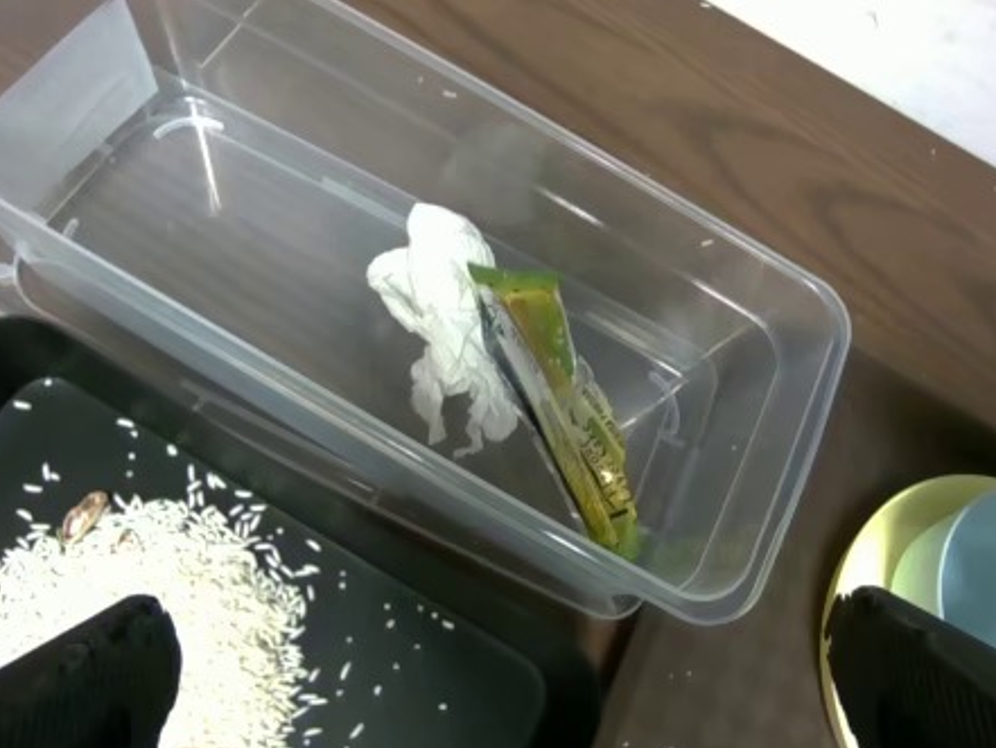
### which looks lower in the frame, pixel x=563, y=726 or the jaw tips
pixel x=563, y=726

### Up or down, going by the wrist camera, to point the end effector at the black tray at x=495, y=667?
down

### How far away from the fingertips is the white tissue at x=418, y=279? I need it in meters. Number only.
0.231

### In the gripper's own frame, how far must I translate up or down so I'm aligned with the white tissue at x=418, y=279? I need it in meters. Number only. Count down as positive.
0.030

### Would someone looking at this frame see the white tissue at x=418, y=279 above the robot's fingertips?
yes

